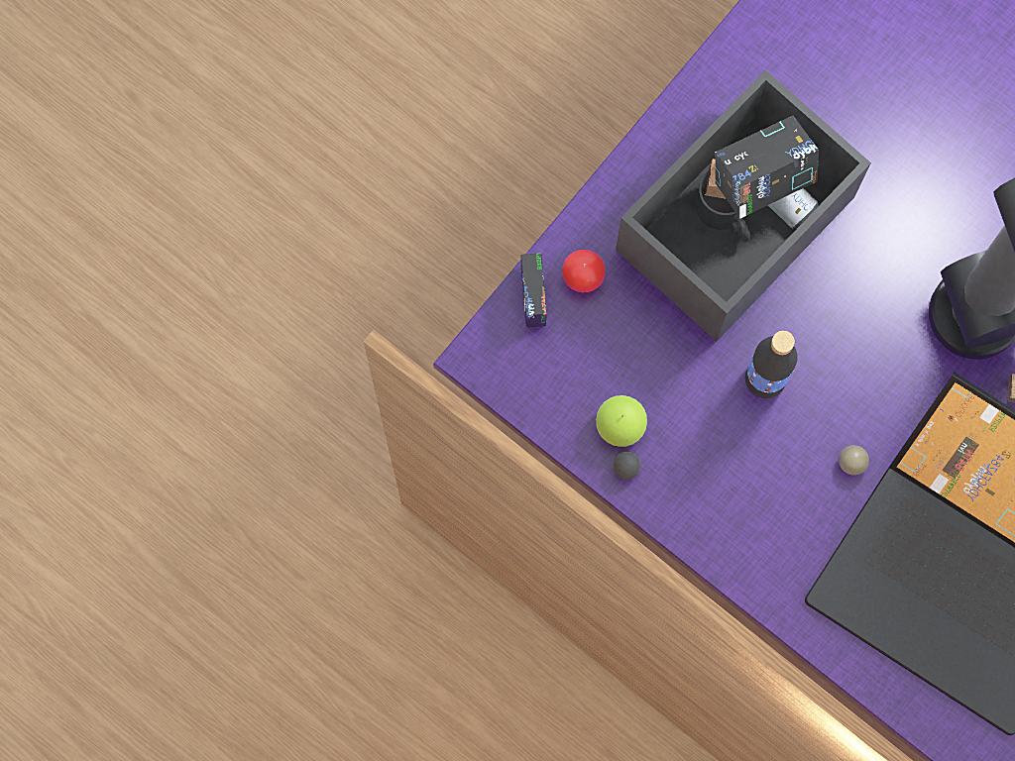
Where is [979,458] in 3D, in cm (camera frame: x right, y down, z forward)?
(65.8, 10.8, 347.8)

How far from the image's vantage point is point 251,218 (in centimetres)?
445.7

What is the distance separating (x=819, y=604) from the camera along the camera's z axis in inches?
138.83

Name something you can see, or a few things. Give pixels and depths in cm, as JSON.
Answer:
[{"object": "ball", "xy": [626, 465], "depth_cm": 354.1}, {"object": "laptop", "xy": [939, 556], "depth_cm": 354.1}]

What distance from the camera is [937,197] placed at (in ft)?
12.034

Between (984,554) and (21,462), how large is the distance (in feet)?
5.692

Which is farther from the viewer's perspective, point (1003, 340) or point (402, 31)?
point (402, 31)

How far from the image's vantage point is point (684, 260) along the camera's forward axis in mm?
3644

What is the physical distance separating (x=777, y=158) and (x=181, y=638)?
1.458 meters

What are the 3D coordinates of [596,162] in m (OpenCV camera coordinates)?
(0.159, -0.392, 4.481)

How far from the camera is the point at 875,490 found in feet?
11.685

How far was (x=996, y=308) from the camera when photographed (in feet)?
11.279

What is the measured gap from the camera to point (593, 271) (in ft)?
11.765

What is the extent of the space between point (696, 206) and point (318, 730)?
1.208 metres

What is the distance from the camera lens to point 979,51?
3.717m

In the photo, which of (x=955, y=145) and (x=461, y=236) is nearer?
(x=955, y=145)

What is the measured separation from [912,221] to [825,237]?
13.1cm
